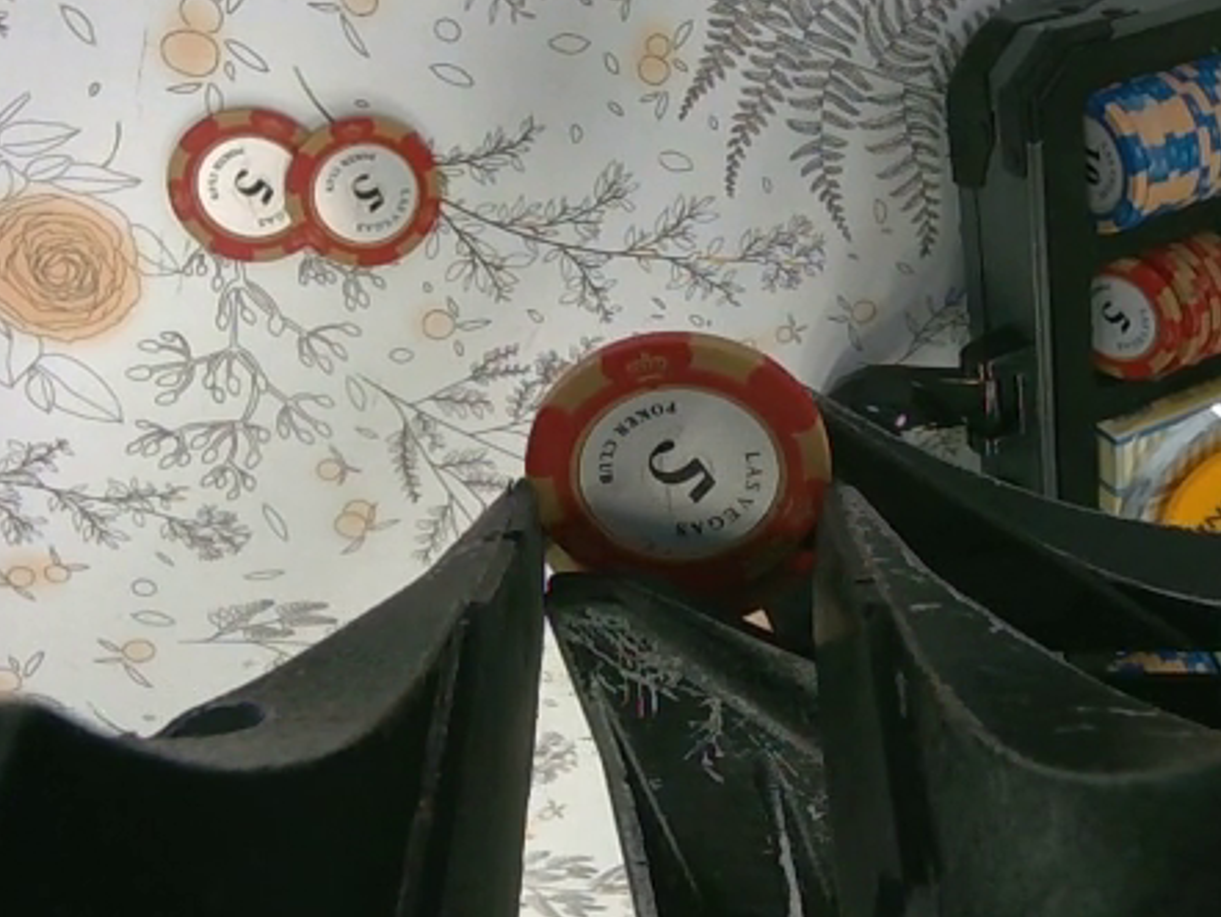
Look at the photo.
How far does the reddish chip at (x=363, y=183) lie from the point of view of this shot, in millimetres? 281
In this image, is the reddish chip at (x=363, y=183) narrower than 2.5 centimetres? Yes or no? no
